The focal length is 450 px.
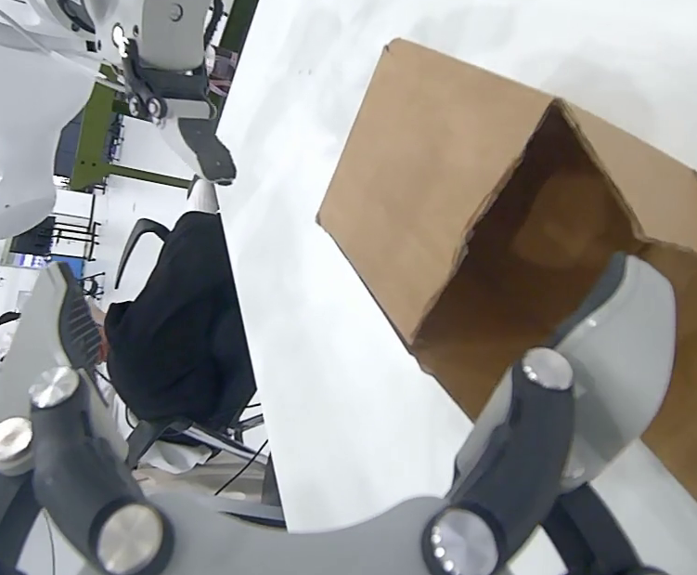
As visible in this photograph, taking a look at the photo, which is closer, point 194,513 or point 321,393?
point 194,513

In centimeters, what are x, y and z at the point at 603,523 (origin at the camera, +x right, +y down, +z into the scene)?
(4.6, 4.2, 8.4)

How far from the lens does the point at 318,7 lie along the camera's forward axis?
0.375 metres

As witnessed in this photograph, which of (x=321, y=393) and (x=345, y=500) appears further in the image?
(x=321, y=393)

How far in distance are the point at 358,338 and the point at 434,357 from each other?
0.522ft

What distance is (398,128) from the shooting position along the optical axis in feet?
0.498

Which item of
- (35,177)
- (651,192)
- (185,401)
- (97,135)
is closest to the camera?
(651,192)

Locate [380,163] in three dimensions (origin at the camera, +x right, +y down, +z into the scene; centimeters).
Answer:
(1.1, -4.6, 16.0)

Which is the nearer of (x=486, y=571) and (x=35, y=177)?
(x=486, y=571)

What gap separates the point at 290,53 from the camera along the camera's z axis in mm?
421

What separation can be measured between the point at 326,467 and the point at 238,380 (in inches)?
19.46

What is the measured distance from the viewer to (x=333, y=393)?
1.096ft

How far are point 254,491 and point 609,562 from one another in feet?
3.333

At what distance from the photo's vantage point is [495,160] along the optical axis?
119mm

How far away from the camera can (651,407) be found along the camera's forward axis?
0.267 feet

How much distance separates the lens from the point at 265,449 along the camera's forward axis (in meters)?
0.971

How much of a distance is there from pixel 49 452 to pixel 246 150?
0.497 m

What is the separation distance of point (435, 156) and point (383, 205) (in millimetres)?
28

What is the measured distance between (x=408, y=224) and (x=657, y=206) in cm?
6.8

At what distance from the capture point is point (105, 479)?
6.4cm

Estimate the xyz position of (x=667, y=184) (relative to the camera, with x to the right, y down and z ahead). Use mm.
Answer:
(90, -29, 122)

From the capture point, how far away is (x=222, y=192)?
1.938 ft

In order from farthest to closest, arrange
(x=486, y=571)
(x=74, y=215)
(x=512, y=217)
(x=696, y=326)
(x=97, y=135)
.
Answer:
(x=74, y=215)
(x=97, y=135)
(x=512, y=217)
(x=696, y=326)
(x=486, y=571)
